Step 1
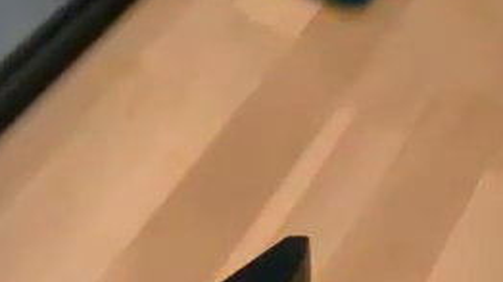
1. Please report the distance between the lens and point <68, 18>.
39 centimetres.
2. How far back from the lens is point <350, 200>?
34 centimetres.
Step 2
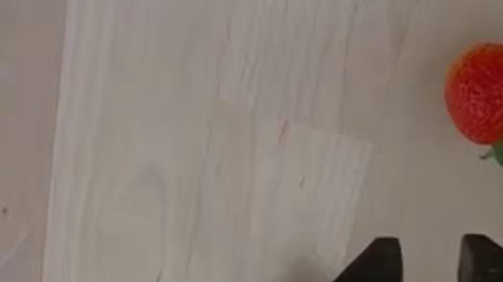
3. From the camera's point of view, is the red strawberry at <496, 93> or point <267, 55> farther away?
Point <267, 55>.
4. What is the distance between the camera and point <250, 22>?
17 centimetres.
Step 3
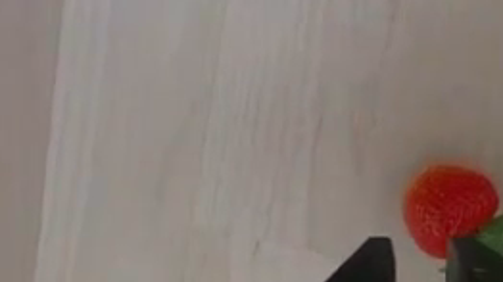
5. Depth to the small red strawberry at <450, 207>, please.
16 centimetres.
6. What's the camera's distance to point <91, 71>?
19 centimetres.
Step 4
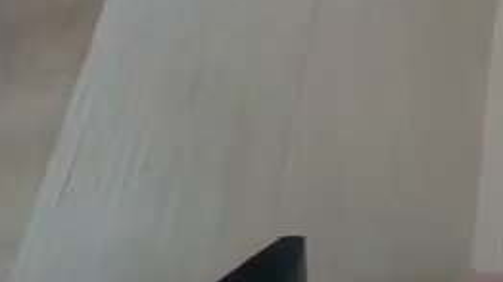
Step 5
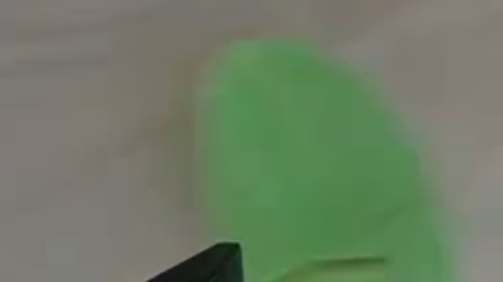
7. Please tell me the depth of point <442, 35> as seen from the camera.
16 centimetres.
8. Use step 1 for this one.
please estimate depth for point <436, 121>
36 centimetres.
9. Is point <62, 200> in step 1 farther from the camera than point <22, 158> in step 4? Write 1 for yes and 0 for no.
1
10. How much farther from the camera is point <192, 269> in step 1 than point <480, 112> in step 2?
17 centimetres.
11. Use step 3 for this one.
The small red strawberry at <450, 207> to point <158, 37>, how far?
9 centimetres.
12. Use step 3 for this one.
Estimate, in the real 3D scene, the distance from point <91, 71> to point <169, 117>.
3 centimetres.
